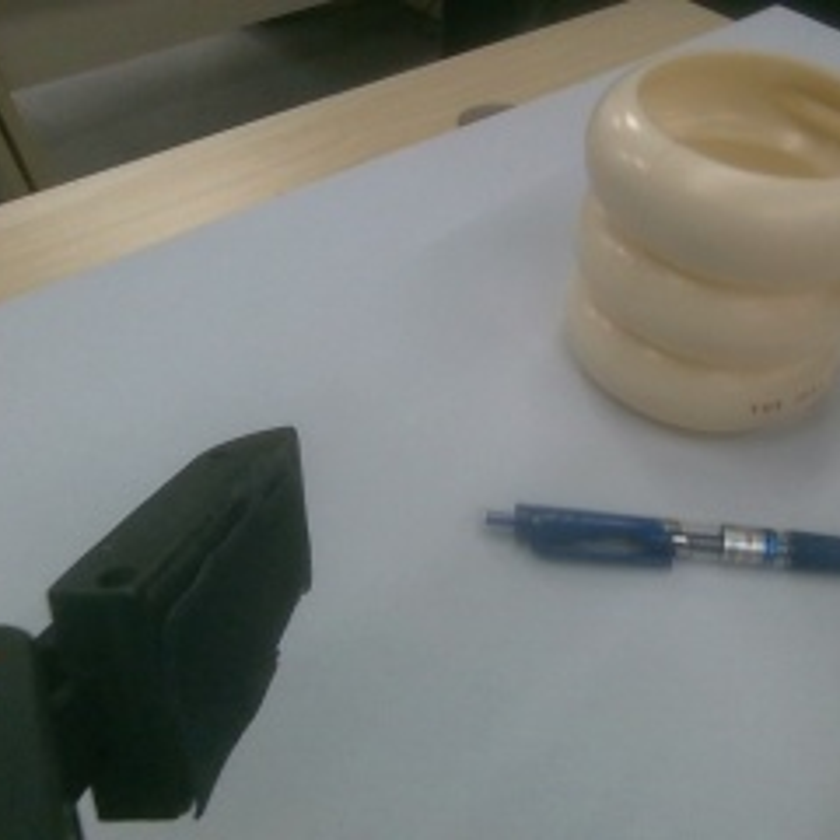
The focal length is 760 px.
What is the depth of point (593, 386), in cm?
27.8
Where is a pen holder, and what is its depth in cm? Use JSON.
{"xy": [733, 323], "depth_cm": 22.6}
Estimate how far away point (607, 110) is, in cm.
22.5
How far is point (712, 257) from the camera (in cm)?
21.0
